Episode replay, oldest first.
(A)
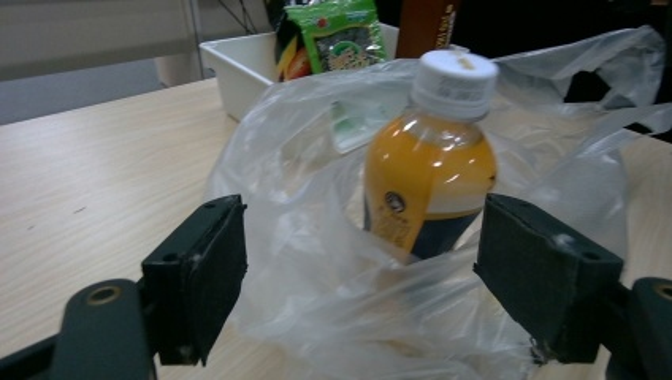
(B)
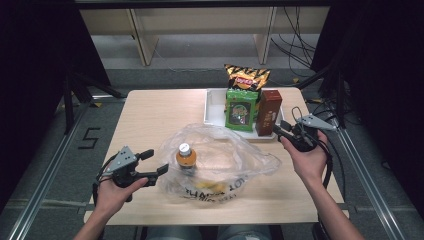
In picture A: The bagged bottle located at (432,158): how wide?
Approximately 5.1 centimetres.
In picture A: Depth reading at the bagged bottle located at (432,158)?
Approximately 13.6 centimetres.
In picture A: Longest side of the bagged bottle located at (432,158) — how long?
Approximately 8.6 centimetres.
